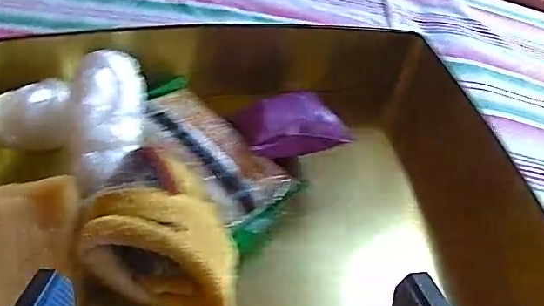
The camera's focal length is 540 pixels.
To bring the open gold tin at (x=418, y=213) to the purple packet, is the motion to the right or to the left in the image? left
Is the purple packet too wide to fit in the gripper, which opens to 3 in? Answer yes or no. no
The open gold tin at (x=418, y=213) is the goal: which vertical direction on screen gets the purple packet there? down
